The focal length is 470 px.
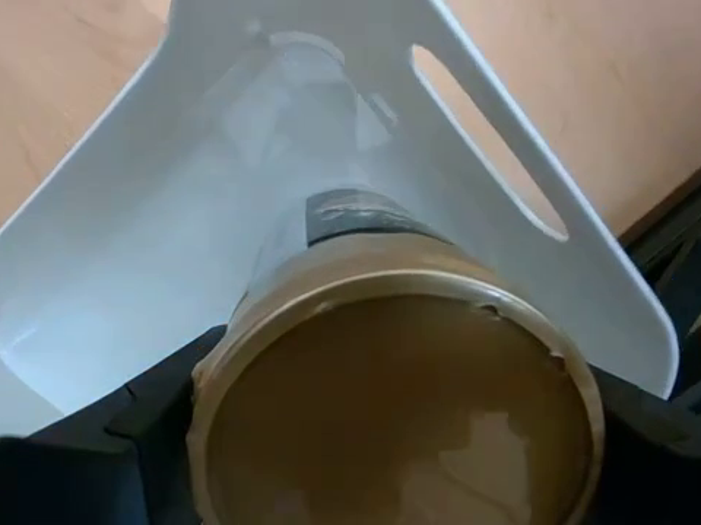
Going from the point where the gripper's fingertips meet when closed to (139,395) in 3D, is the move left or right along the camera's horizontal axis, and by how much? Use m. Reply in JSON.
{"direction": "left", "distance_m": 0.036}

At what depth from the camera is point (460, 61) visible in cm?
16.0

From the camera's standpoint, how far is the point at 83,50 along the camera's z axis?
0.505 ft

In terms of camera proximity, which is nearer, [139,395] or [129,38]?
[139,395]

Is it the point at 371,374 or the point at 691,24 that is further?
the point at 691,24

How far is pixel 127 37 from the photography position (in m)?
0.15

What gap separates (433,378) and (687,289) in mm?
136

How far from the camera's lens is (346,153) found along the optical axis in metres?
0.17

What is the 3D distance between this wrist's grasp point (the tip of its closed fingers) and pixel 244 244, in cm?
8.3

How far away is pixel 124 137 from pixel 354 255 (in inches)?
5.10

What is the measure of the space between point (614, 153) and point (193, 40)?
0.15 m

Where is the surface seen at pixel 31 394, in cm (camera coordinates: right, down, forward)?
(-13.4, 5.5, 18.9)

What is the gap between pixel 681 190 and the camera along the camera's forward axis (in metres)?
0.17

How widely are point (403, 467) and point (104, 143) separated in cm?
15.1

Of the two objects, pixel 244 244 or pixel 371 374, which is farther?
pixel 244 244

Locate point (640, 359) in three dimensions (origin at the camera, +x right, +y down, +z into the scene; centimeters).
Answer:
(11.3, 3.8, 19.0)

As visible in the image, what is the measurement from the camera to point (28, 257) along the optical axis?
0.17m

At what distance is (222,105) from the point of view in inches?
6.30

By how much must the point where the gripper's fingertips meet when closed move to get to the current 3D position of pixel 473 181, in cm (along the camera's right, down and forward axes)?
(3.9, -4.8, 6.2)

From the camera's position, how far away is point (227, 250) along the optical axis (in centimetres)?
17.5

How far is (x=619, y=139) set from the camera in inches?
6.67

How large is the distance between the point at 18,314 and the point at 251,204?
0.343 ft

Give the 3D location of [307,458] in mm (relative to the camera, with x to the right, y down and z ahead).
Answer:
(-6, 29, 69)

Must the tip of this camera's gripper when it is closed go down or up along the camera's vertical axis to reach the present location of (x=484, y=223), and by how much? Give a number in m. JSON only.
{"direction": "up", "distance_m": 0.033}

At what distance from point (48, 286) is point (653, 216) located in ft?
0.75
